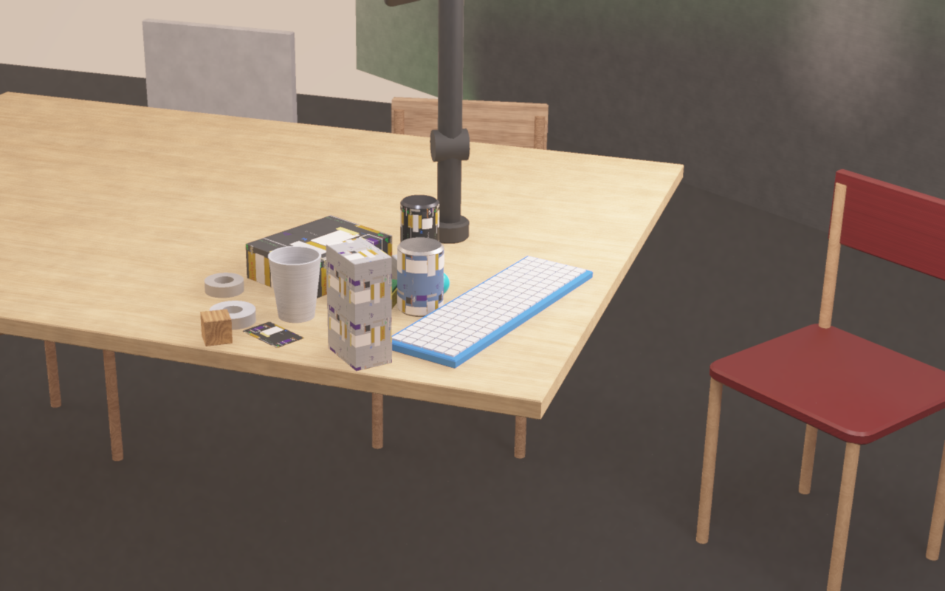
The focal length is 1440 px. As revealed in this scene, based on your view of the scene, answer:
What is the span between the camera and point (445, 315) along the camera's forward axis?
225.9 centimetres

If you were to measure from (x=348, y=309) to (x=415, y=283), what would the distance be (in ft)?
0.675

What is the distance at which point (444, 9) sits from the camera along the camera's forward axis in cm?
245.6

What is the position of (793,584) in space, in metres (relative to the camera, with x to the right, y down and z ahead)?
(0.730, 0.658, 3.286)

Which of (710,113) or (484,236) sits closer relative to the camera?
(484,236)

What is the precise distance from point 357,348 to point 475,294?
0.311m

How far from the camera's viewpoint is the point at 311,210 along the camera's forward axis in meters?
2.754

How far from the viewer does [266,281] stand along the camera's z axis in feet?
7.865

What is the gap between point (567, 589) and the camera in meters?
3.252

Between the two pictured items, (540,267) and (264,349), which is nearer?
(264,349)

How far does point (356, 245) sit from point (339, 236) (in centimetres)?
34.1

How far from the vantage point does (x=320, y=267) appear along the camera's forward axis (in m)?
2.339

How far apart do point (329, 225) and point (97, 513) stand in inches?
54.39

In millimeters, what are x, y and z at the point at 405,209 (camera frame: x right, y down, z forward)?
(-112, -144, 2425)

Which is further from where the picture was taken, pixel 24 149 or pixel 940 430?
pixel 940 430

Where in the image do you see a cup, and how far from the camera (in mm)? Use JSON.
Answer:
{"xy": [295, 281], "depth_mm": 2225}

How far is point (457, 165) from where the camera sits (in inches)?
100.77

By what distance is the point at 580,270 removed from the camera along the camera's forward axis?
2447 millimetres
